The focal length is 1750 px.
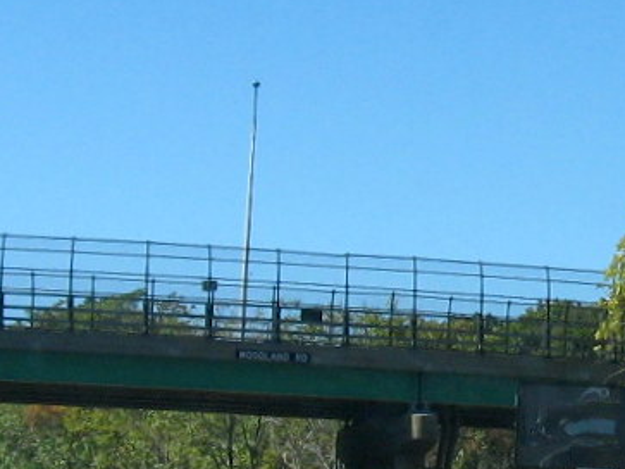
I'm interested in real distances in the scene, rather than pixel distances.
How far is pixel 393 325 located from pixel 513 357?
4.71 metres

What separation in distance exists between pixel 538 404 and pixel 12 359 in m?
14.6

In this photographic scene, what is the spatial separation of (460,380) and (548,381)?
265 centimetres

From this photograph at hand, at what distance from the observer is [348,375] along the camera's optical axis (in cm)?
5082

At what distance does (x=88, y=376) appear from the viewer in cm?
4944

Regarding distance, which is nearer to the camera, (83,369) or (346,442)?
(83,369)

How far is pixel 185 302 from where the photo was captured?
171 ft

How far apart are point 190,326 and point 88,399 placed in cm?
669

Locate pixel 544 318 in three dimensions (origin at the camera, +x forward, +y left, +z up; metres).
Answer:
(54.86, -7.31, -2.63)

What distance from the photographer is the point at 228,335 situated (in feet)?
174

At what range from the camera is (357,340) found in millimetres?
56527

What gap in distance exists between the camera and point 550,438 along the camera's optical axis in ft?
155

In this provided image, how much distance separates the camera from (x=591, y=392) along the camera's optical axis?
47633 millimetres

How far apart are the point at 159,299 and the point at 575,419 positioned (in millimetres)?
13161

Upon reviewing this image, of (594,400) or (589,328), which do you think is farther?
(589,328)

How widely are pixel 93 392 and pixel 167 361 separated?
15.6ft

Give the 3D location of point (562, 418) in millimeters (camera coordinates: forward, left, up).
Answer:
(47557, -6819, -5007)

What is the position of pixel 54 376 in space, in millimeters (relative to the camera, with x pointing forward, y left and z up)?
(49203, 7268, -3999)

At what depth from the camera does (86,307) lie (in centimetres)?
5314

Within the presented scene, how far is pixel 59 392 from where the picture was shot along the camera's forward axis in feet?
177
